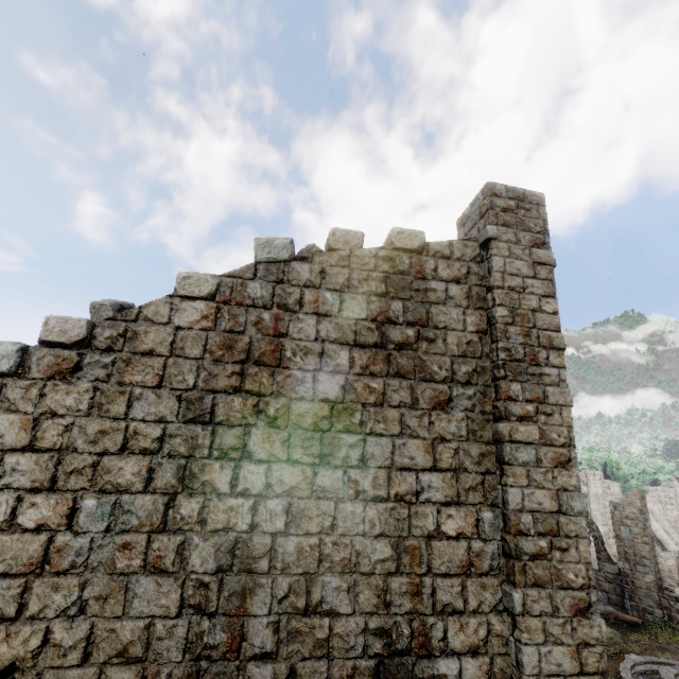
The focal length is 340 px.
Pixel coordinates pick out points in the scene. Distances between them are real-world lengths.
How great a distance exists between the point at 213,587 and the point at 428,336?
484 centimetres

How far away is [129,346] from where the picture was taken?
506 centimetres

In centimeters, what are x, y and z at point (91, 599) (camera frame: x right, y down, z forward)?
(-307, 322, 420)

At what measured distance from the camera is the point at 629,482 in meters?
35.8

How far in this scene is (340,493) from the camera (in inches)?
199

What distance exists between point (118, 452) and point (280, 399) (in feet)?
7.55

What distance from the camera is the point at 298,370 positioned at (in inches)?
214

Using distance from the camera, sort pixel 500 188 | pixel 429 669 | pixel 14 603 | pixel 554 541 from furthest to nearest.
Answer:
pixel 500 188 > pixel 554 541 > pixel 429 669 > pixel 14 603

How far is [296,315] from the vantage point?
568cm

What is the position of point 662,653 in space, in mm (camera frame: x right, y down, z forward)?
(12645, 12272, 13289)

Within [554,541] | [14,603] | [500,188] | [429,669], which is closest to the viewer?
[14,603]

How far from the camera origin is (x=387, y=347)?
5.79 meters

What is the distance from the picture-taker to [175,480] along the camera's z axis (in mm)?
4723

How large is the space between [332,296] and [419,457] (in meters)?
3.01

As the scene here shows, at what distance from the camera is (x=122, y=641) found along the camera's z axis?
13.6 feet

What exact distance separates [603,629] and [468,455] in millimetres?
2885

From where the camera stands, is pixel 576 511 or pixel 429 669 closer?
pixel 429 669

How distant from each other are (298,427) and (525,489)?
365 cm

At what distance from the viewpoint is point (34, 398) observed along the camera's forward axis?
15.3ft

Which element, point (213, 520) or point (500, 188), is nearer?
point (213, 520)

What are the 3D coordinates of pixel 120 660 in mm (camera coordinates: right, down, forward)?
(-2644, 3874, 4098)

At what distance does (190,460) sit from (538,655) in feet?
17.9

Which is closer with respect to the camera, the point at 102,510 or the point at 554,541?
the point at 102,510
